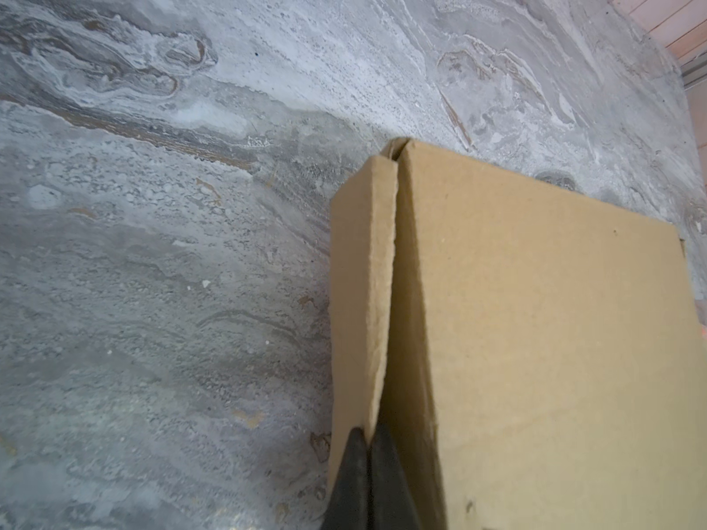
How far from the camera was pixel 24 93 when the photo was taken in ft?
0.454

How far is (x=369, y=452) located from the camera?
8.2 centimetres

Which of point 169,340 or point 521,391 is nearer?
point 521,391

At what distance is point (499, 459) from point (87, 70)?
232mm

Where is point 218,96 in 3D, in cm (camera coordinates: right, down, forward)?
(-7.4, -8.8, 17.2)

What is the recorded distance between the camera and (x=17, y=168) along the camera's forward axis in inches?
5.23

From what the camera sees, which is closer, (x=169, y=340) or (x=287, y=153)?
(x=169, y=340)

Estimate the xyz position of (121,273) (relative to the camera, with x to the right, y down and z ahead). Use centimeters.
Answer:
(-10.5, 0.4, 14.1)

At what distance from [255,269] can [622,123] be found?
1.676ft

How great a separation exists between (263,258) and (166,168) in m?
0.062

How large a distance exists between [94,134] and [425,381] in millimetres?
177

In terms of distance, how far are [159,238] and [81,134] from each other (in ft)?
0.175

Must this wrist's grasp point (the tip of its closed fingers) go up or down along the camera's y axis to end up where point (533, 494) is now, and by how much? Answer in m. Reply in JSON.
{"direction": "down", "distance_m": 0.020}

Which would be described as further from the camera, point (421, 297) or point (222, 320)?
point (222, 320)

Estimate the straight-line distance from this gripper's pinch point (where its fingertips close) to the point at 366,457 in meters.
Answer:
0.013

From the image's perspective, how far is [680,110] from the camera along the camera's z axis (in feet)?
1.645

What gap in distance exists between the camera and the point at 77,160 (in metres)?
0.142

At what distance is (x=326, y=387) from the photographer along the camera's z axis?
16.9cm

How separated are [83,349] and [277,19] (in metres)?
0.202

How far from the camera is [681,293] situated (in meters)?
0.204

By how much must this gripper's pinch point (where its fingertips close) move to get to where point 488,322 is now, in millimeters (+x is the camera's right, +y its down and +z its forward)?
(45, -34, 12)

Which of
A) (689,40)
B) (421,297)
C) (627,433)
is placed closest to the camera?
(421,297)

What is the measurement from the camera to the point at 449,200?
10.7 cm

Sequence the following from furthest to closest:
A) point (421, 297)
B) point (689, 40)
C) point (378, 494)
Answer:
point (689, 40) → point (421, 297) → point (378, 494)

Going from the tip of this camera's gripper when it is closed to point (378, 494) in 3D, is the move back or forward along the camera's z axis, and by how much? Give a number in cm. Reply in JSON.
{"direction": "back", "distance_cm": 2.6}

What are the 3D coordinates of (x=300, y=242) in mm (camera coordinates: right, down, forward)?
(-31, -12, 177)

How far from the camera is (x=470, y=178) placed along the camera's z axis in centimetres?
11.6
